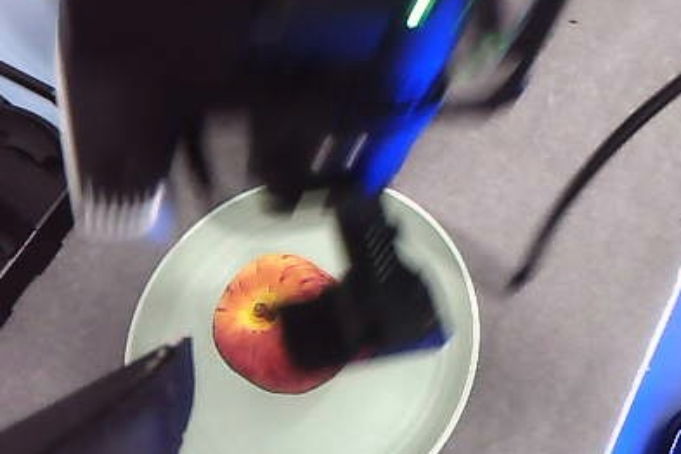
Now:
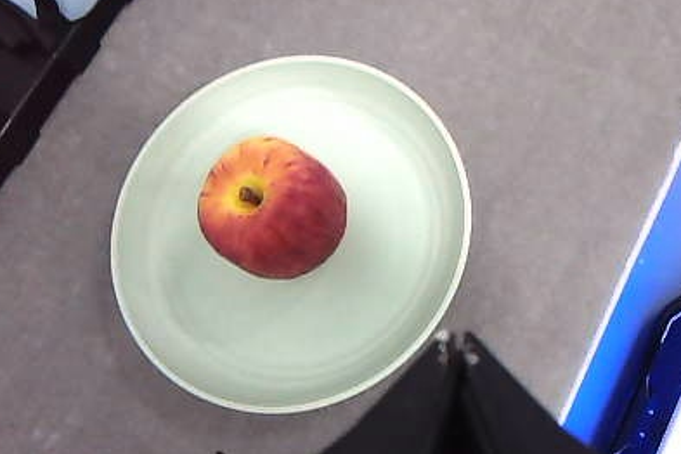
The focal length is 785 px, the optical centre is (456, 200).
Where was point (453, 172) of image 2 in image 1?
[462, 288]
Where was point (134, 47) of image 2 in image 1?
hidden
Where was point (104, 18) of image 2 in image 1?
hidden
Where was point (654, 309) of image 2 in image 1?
[663, 418]
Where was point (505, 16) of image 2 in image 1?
[513, 139]
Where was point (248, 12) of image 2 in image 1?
hidden
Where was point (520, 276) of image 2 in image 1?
[527, 394]
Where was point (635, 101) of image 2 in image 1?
[638, 222]
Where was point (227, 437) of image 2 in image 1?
out of view
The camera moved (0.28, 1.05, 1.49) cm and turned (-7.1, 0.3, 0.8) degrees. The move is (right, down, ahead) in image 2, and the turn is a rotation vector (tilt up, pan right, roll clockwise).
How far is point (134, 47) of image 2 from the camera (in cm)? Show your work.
Match in image 1: hidden, so can't triangulate
Depth by eye ≈ 50.5 cm
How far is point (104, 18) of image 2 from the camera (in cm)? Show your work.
Match in image 1: hidden, so can't triangulate
Depth by eye ≈ 50.3 cm
